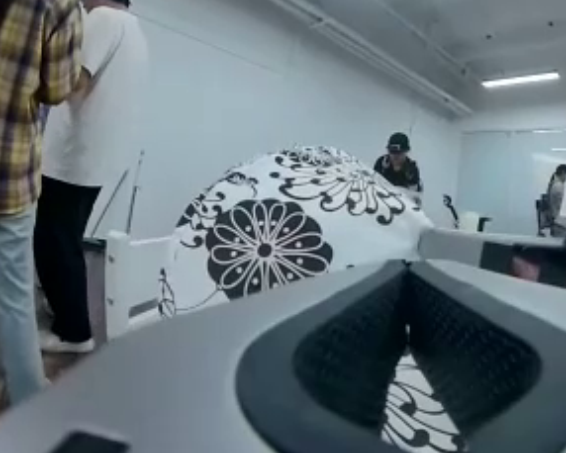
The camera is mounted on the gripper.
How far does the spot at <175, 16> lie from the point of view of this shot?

262.1cm

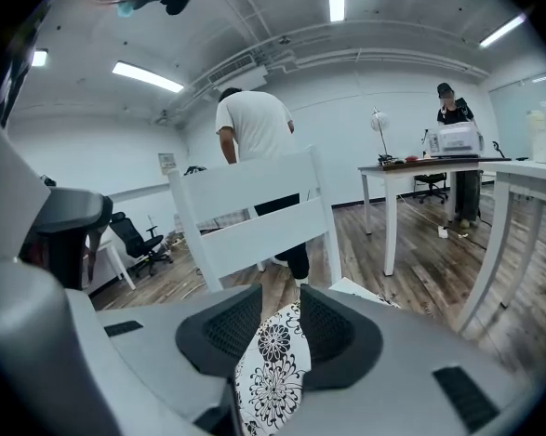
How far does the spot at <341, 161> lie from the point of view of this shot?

239.1cm

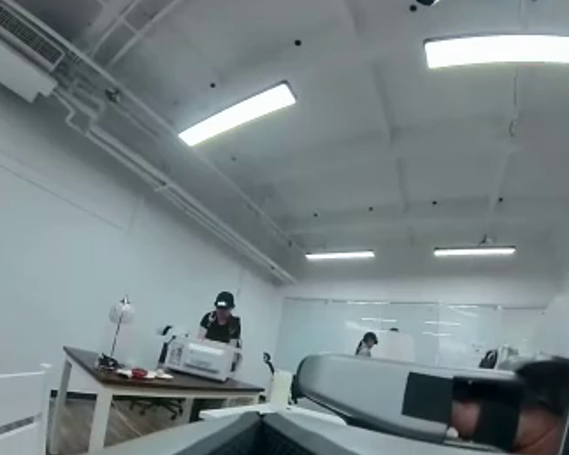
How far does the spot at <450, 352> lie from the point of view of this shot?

387.2cm

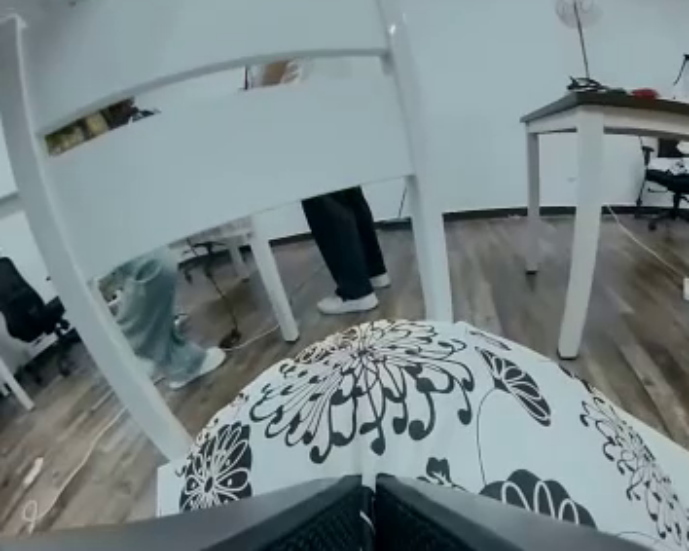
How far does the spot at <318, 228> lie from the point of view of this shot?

132.9cm

